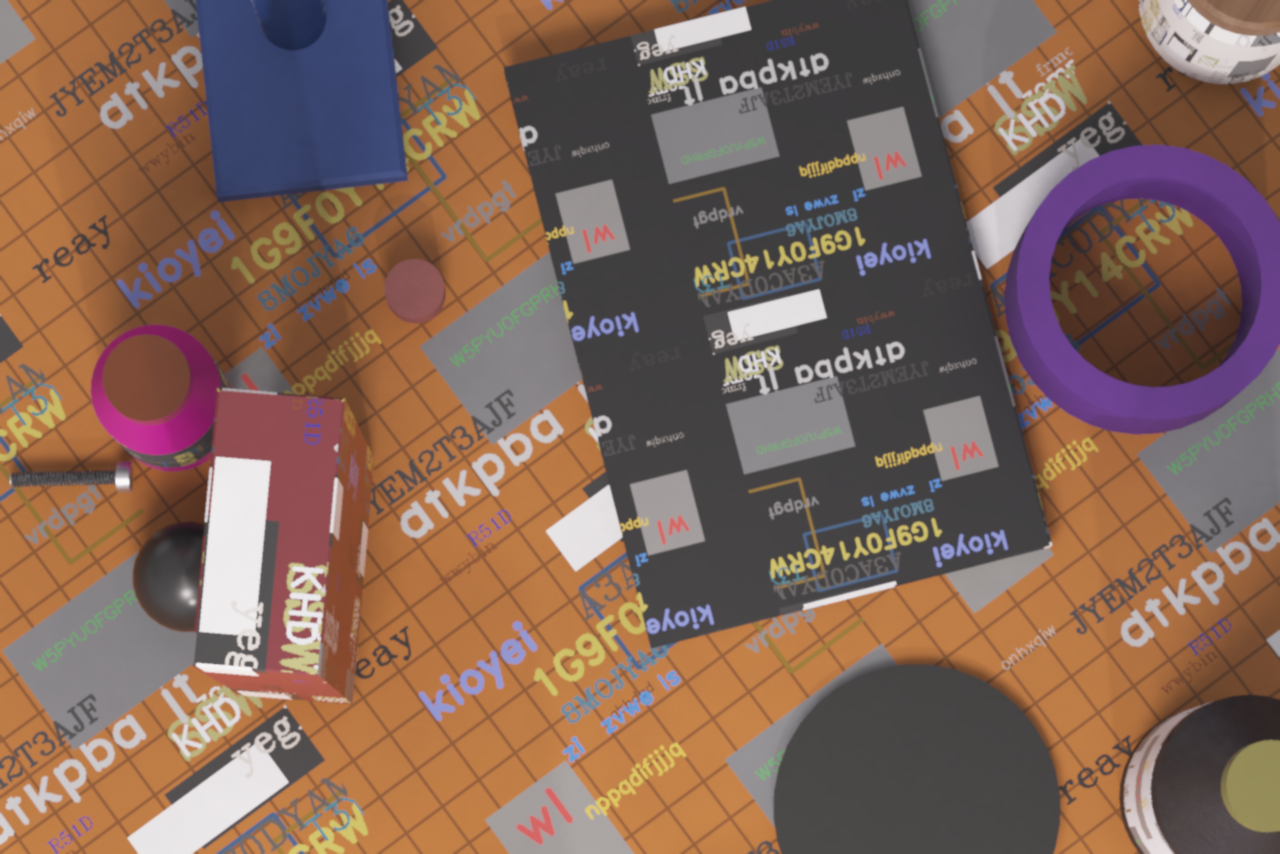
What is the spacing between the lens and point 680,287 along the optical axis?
1.61m

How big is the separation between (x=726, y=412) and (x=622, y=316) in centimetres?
5.2

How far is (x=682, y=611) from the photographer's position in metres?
1.59

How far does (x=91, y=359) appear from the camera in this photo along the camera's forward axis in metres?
1.61

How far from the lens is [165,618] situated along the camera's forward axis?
1.57m

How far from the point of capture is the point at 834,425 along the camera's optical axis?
160.1cm

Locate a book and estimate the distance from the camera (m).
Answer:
(775, 311), 1.606 m

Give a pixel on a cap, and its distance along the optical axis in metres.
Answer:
(415, 291), 1.602 metres

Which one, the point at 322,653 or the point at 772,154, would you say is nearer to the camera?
the point at 322,653

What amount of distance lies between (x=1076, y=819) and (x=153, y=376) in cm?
37.2

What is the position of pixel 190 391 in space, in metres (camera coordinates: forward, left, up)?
(1.522, 0.155, 0.012)

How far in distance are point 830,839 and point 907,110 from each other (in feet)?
0.88

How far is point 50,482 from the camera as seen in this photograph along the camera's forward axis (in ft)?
5.25

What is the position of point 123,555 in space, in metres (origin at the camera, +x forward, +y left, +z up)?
(1.605, 0.188, -0.047)

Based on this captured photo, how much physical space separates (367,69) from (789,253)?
16.8 cm

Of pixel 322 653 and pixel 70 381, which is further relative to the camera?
pixel 70 381

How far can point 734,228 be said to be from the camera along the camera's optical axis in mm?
1609

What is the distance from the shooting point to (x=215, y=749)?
5.241 ft
